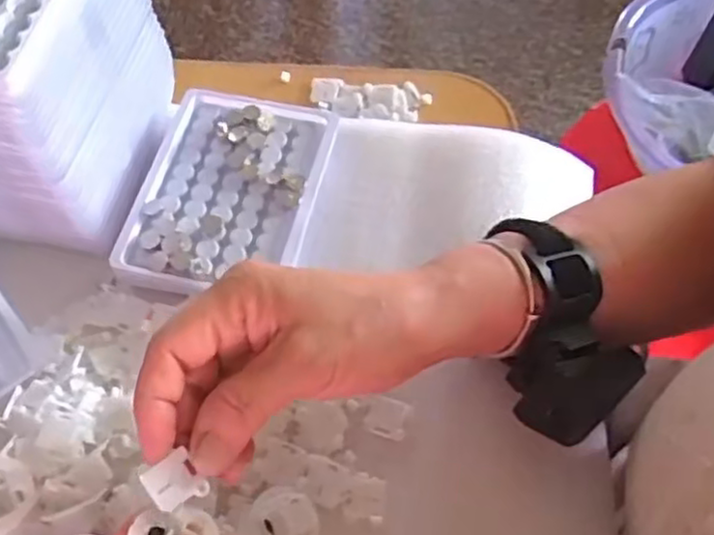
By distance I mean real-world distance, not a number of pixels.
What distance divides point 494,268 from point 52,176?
0.701 feet

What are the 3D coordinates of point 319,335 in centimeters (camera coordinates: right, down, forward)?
(-1.5, 2.6, 27.9)

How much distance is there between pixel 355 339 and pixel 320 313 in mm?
17

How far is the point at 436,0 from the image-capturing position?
1.555 m

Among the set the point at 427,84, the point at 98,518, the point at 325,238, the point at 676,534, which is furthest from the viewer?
the point at 427,84

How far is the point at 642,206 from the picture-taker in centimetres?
37.3

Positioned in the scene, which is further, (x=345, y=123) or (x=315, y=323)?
(x=345, y=123)

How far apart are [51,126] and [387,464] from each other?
0.225 m

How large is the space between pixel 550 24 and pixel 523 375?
1.329m

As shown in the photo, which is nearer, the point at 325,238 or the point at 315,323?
the point at 315,323

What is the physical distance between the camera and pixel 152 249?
0.385 metres

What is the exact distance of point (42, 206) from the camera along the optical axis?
1.222 ft

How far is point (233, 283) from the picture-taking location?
282mm

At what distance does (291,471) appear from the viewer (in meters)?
0.346

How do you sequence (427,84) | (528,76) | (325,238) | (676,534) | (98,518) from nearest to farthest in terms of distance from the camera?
1. (676,534)
2. (98,518)
3. (325,238)
4. (427,84)
5. (528,76)

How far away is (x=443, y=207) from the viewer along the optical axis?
1.385 ft

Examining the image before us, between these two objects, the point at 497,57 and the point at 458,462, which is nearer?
the point at 458,462

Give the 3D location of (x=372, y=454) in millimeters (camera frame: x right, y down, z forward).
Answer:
(7, 91, 351)

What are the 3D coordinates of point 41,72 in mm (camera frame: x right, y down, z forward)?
(-140, -86, 313)

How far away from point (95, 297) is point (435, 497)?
20.8 centimetres

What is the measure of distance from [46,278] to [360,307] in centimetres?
22.1

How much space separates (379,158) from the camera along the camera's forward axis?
43.8cm

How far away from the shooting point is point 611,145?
81.2cm
